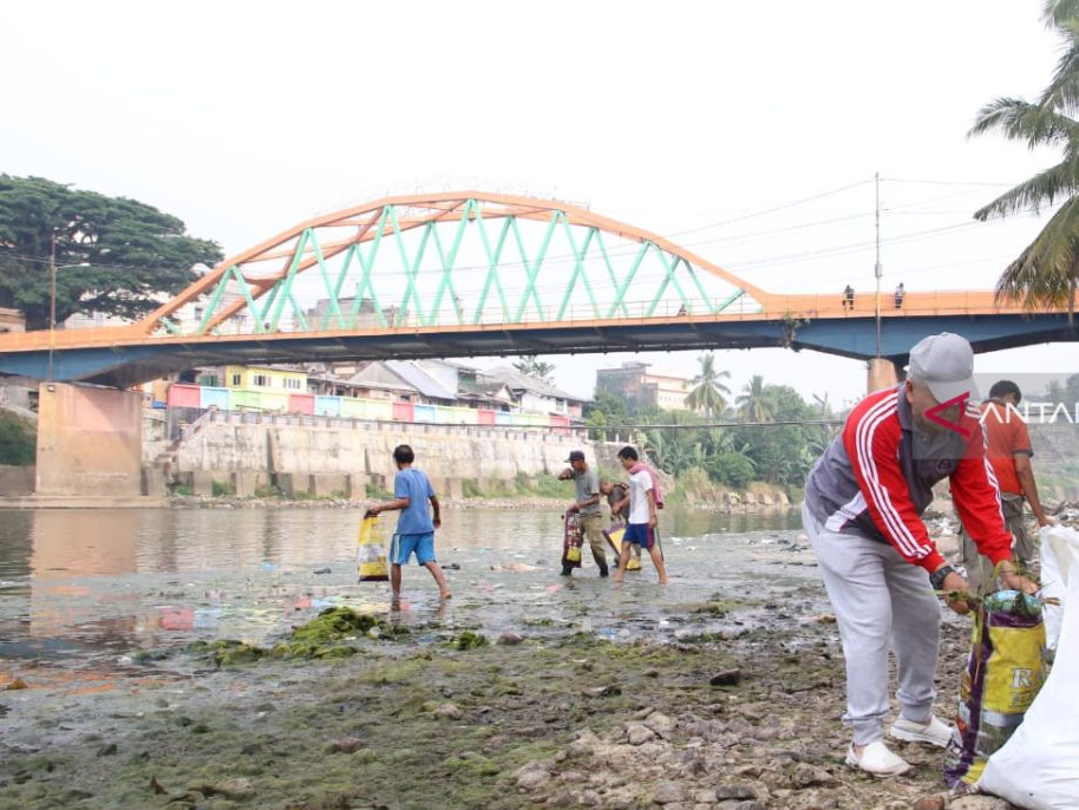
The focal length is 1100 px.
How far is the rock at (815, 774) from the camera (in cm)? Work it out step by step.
Endpoints: (790, 779), (832, 775)
Physical size ≈ 14.1 cm
Size in pixels = √((832 − 790)² + (779 − 775)²) = 42 px
Depth = focal length × physical size / size in pixels = 1100 × 14.1 / 42 = 369.3 cm
